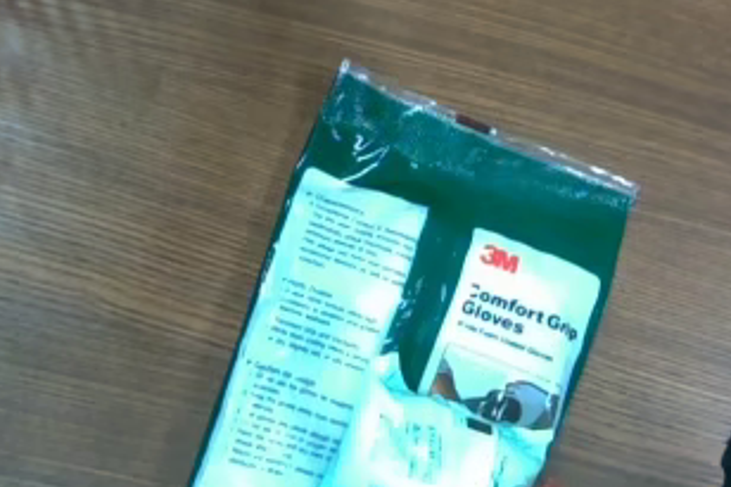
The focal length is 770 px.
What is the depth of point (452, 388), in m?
0.296
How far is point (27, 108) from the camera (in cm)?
30.4
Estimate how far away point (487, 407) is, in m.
0.297
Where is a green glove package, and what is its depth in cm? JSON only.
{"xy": [435, 281], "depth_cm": 29.9}
